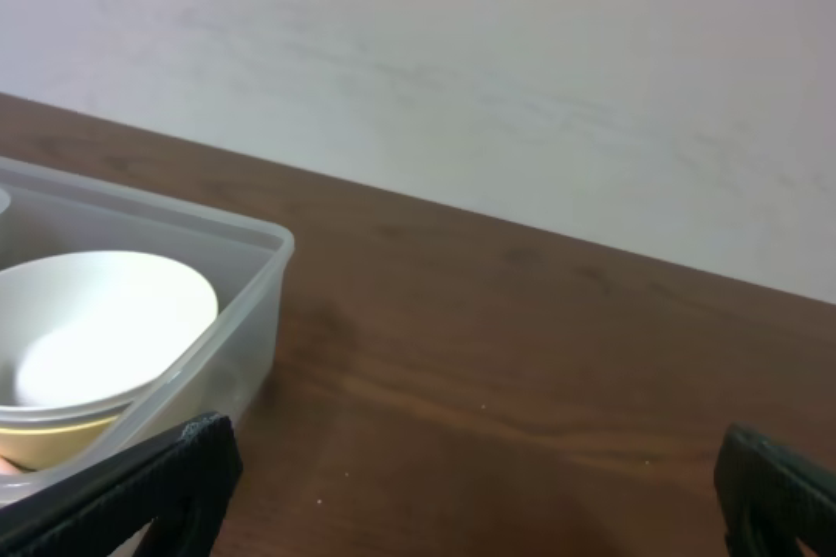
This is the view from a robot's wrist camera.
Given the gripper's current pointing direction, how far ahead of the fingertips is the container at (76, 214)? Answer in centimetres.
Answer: roughly 21 centimetres
